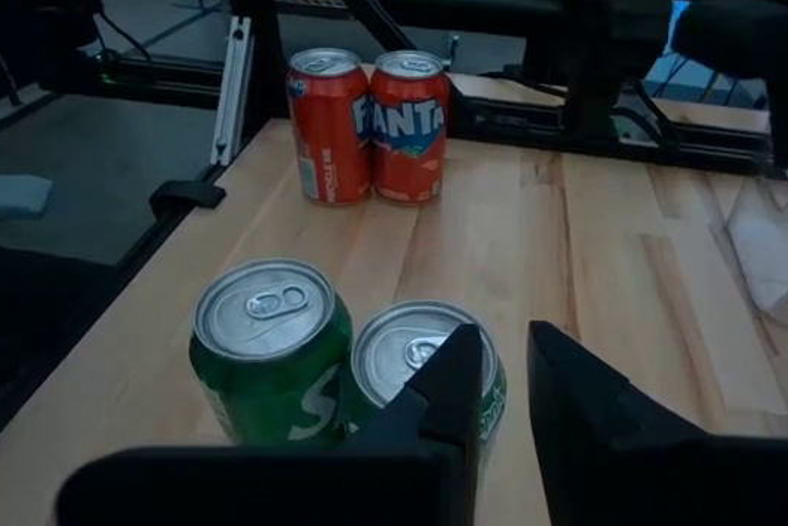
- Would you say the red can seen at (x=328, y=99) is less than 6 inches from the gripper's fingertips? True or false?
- false
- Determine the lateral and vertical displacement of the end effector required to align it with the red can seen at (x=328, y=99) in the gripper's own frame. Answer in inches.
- Go 4.0 inches to the left and 1.5 inches up.
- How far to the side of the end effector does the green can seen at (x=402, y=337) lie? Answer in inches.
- It comes to 1.1 inches to the left.
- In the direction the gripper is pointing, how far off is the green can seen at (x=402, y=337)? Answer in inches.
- About 2.7 inches.
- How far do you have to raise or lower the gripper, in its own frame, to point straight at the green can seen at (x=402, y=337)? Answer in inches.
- Move the gripper 1.5 inches down.
